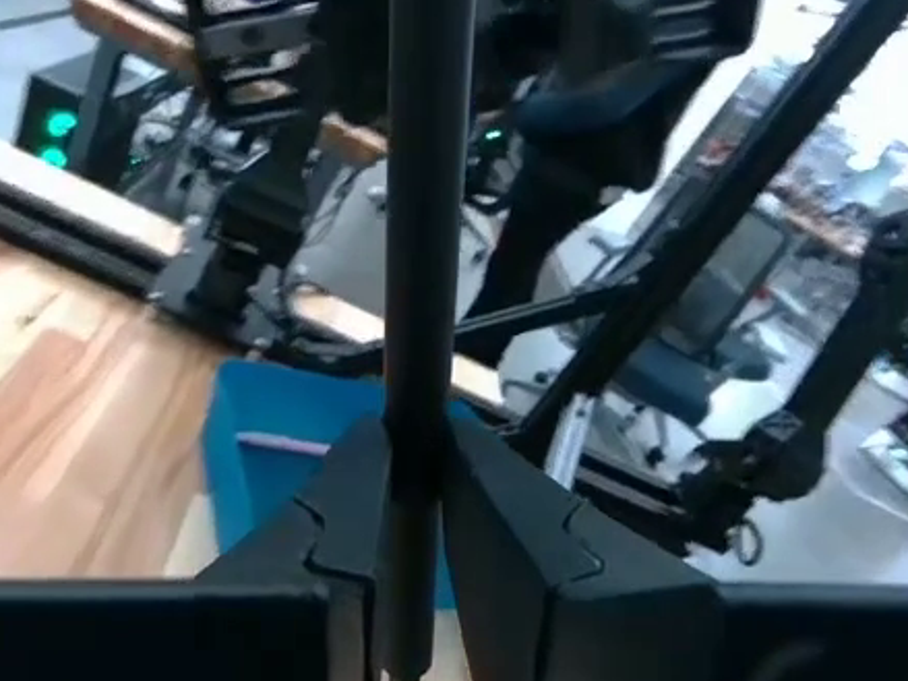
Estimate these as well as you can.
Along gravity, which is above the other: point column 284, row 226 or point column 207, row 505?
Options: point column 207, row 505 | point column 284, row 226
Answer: point column 284, row 226
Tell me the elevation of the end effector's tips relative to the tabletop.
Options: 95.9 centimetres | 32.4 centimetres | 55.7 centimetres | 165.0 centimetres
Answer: 32.4 centimetres
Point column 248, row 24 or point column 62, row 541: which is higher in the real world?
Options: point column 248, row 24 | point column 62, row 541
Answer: point column 248, row 24
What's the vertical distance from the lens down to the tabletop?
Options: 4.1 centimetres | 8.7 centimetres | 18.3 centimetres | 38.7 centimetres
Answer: 38.7 centimetres
